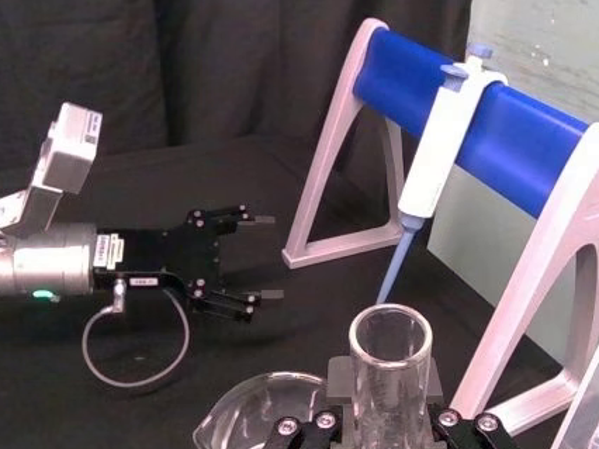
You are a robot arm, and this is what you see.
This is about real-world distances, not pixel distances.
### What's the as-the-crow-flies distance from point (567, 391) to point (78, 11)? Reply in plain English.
~71.1 centimeters

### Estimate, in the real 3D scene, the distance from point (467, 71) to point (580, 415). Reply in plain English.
25.5 centimeters

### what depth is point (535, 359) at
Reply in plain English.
Point (535, 359) sits about 53.5 centimeters away.

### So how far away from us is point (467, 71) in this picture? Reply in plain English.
The camera is 38.7 centimeters from point (467, 71).

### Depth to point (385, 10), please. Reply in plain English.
84.5 centimeters, roughly.

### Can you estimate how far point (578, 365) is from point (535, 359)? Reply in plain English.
Somewhere around 6.7 centimeters.

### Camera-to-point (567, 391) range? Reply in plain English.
Roughly 48.3 centimeters.

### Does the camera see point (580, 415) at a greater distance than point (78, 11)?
Nope

